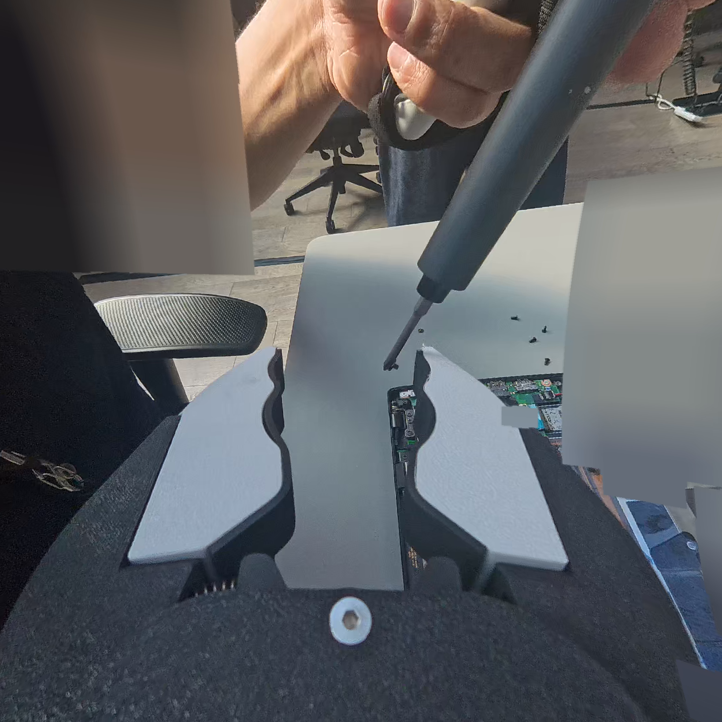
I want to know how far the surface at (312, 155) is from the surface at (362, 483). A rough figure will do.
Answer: Approx. 3.00 meters
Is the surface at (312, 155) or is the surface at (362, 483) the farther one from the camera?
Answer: The surface at (312, 155)
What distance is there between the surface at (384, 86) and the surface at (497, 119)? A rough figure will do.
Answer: Approx. 0.10 meters
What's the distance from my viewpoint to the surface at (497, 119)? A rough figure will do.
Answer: Approx. 0.08 meters
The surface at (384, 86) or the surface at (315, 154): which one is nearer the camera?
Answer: The surface at (384, 86)
